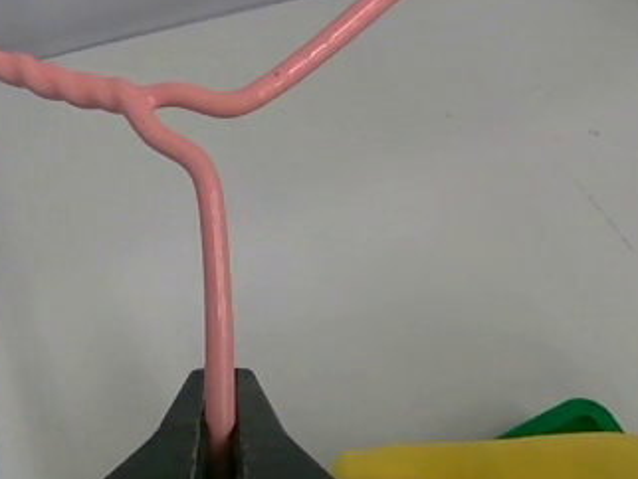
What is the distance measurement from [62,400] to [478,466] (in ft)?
0.914

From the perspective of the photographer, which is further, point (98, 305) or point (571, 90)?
point (571, 90)

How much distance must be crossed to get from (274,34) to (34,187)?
10.14 inches

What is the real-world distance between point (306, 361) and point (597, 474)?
0.217 meters

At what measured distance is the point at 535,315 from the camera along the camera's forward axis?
0.571m

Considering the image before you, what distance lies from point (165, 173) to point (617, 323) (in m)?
0.353

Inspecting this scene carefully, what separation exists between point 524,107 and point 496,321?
0.211 metres

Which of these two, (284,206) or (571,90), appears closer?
(284,206)

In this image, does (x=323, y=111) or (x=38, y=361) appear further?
(x=323, y=111)

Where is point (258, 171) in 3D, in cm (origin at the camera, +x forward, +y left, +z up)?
(61.8, 4.9, 5.3)

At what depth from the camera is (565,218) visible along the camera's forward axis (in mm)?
622

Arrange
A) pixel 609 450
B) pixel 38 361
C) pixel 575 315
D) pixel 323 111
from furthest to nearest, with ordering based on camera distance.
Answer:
pixel 323 111 → pixel 575 315 → pixel 38 361 → pixel 609 450

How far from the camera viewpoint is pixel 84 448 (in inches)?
18.93

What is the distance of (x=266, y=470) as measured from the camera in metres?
0.094

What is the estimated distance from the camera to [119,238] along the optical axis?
57.1 centimetres

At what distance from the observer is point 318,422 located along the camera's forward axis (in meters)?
0.508

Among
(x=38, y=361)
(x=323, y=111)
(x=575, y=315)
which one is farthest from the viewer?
(x=323, y=111)

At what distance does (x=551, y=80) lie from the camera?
70.5 cm

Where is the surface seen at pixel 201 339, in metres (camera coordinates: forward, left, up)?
(0.533, 0.083, -0.070)

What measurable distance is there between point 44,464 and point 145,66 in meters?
0.355

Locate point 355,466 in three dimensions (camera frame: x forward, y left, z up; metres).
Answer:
(0.363, -0.017, -0.107)

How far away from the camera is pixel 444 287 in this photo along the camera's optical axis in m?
0.576

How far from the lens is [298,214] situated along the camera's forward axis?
0.599 meters
